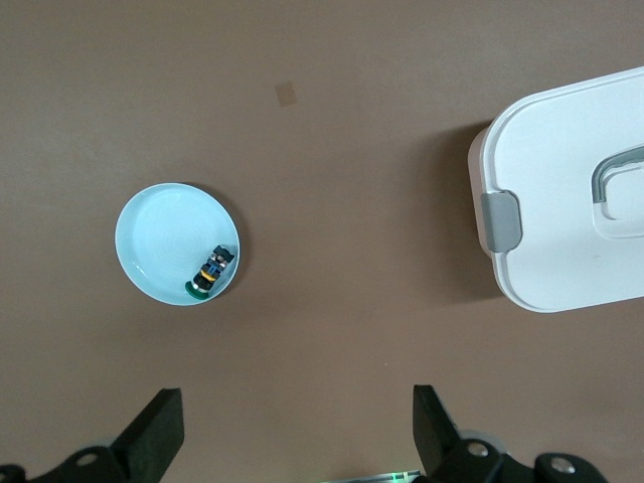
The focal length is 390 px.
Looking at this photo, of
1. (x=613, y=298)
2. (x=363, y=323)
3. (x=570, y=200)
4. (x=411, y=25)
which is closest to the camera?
(x=570, y=200)

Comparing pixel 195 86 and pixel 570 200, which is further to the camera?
pixel 195 86

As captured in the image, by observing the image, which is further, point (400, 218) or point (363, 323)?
point (363, 323)

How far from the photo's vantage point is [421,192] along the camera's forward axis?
0.557 m

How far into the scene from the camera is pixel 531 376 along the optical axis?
61.8 centimetres

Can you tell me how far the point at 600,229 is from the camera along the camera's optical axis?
0.408 m

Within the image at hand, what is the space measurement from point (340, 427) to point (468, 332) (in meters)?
0.265

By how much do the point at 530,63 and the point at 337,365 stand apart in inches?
20.27

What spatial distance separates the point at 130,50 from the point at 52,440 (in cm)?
66.4

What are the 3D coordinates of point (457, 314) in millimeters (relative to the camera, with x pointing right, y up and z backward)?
(203, -105, -598)

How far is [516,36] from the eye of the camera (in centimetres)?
50.5

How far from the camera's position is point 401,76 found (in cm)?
52.1

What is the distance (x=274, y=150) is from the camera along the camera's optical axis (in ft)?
1.806

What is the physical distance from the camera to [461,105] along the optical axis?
52.7 centimetres

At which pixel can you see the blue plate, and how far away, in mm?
[162, 236], 586 mm

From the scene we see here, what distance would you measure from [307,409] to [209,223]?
343 millimetres

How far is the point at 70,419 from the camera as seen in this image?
0.671 meters

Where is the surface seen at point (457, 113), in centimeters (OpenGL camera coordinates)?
(18.0, 18.1, -53.0)
